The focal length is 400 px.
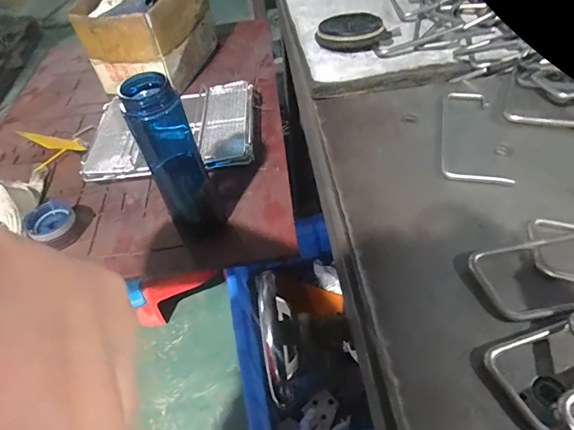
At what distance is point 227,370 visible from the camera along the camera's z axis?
3.577 ft

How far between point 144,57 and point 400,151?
2.187ft

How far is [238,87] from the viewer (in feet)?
2.687

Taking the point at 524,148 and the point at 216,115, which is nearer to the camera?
the point at 524,148

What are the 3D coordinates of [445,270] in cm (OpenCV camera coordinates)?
(10.7, 3.7, 27.0)

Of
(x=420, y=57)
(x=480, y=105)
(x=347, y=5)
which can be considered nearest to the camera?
(x=480, y=105)

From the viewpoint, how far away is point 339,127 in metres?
0.376

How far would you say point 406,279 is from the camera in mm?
267

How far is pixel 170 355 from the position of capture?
1.140 metres

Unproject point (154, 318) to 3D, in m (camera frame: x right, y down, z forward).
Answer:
(-0.379, 0.297, 1.147)

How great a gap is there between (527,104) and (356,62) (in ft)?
0.585

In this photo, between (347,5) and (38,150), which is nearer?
(347,5)

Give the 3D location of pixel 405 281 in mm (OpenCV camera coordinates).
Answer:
(79, 44, 266)

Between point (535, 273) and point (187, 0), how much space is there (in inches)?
34.88

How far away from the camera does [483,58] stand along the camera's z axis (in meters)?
0.432

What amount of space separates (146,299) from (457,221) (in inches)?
37.76

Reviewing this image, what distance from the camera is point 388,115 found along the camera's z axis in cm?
38.0

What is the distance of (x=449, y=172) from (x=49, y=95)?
1012mm

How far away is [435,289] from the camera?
26.1cm

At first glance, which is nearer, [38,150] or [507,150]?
[507,150]

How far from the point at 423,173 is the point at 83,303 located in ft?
0.961

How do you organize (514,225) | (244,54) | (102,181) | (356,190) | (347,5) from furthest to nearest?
(244,54) → (102,181) → (347,5) → (356,190) → (514,225)

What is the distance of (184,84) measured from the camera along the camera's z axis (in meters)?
0.907
